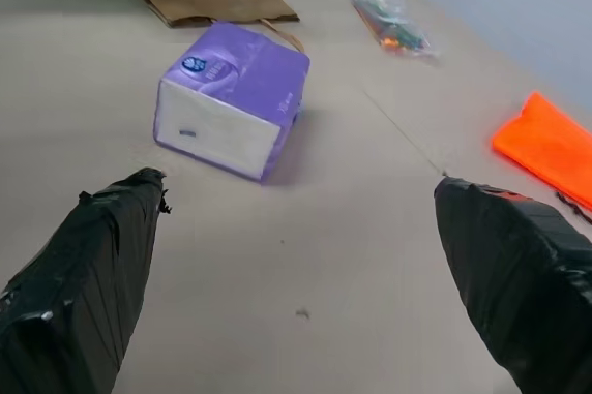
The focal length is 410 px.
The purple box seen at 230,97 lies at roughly 0.267 m from the camera.
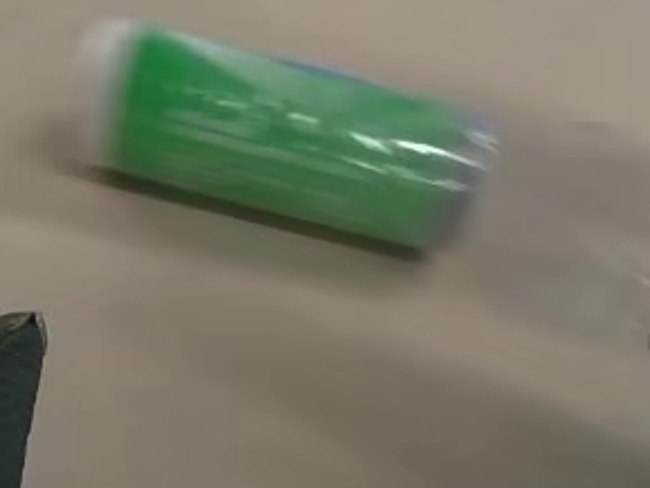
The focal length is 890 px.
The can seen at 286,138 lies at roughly 0.292 m from the camera.
